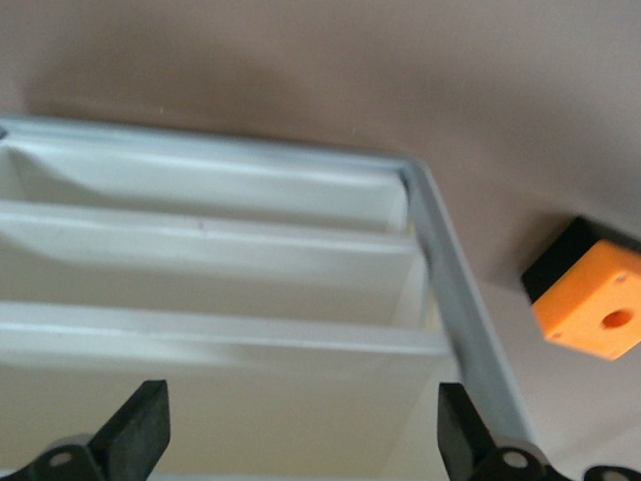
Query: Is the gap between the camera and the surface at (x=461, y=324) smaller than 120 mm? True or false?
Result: False
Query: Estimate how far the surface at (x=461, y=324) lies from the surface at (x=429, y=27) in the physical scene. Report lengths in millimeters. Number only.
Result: 170
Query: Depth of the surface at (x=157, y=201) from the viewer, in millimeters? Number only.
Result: 314
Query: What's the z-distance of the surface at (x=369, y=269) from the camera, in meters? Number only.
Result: 0.260
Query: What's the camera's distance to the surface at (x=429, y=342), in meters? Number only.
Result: 0.207
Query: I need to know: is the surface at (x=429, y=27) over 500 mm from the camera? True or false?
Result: False
